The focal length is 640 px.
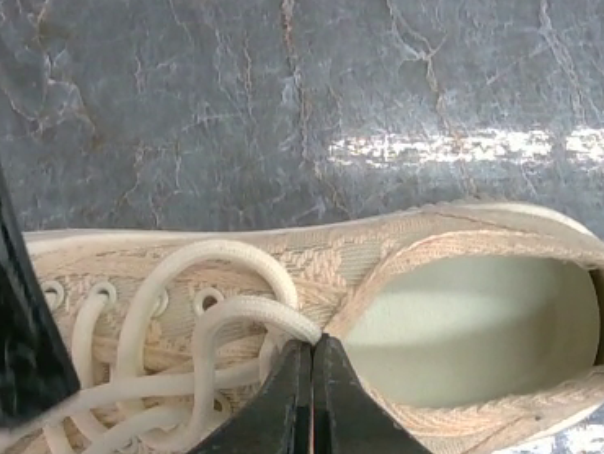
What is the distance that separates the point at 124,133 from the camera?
0.23 meters

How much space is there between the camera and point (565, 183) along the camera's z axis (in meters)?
0.23

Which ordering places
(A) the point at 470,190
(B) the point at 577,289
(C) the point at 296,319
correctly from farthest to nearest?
(A) the point at 470,190 > (B) the point at 577,289 > (C) the point at 296,319

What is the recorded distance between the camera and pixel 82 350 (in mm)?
165

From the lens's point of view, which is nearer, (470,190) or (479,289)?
(479,289)

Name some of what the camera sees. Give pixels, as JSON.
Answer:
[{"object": "white lace", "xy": [247, 311]}]

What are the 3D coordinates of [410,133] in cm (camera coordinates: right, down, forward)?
(3.9, -3.3, 23.0)

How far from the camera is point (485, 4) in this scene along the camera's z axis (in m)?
0.23

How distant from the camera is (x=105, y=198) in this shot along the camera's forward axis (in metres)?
0.23

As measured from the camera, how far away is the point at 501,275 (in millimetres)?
180

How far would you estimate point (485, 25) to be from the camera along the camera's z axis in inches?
9.16

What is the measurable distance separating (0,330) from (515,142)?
189 millimetres

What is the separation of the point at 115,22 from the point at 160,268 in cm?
11.2

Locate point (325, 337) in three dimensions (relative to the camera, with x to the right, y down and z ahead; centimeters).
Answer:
(0.6, 2.6, 14.7)

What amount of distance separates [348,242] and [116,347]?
64mm

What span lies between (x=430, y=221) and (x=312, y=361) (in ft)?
0.16

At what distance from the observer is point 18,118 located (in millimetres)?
231

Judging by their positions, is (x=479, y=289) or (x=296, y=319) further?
(x=479, y=289)
